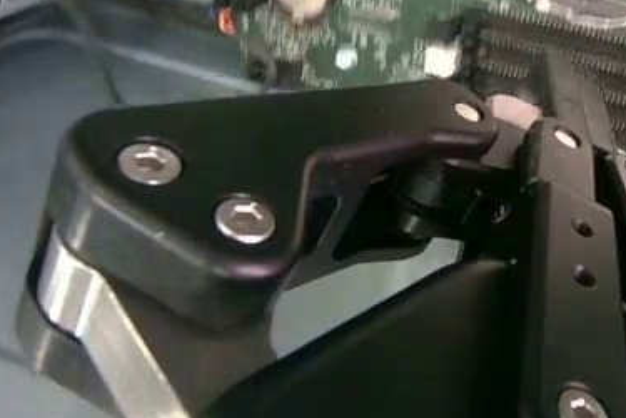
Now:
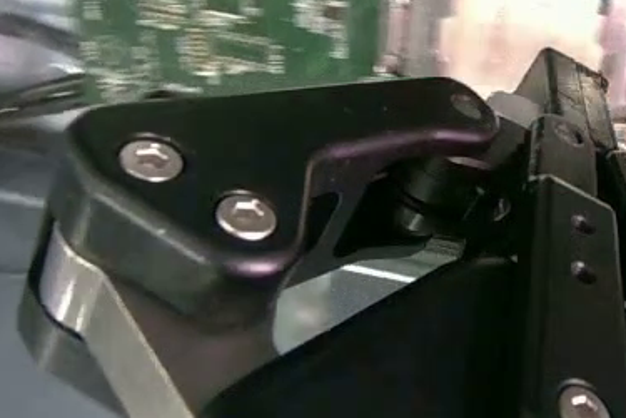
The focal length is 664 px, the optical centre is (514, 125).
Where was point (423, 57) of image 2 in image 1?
out of view
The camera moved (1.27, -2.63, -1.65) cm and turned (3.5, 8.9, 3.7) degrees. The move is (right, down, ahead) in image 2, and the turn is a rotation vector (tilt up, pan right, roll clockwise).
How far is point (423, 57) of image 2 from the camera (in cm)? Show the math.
Match in image 1: out of view, so can't triangulate
Estimated depth ≈ 19.6 cm
